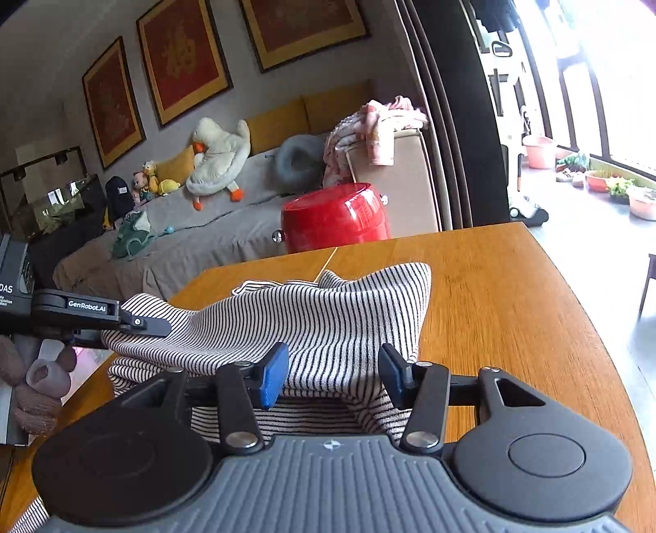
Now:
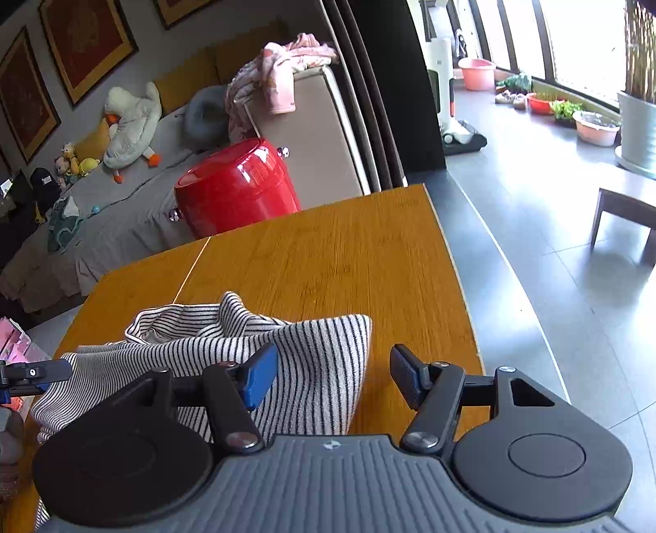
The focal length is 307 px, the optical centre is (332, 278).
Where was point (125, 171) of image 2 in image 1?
[206, 200]
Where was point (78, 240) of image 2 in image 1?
[149, 252]
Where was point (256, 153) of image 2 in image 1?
[363, 194]
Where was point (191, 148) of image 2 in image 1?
[276, 190]
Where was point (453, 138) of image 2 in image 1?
[518, 212]
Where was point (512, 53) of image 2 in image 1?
[572, 130]
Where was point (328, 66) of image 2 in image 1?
[420, 129]
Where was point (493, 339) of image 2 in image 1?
hidden
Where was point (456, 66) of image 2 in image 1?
[521, 143]
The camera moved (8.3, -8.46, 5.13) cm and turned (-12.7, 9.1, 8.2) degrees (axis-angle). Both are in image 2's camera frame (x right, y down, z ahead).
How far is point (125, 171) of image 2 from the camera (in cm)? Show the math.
In image 1: (206, 200)
Lens distortion: too large to triangulate
Estimated depth ≈ 142.4 cm
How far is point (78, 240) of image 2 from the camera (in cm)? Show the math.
In image 1: (149, 252)
Lens distortion: too large to triangulate
Estimated depth ≈ 122.7 cm
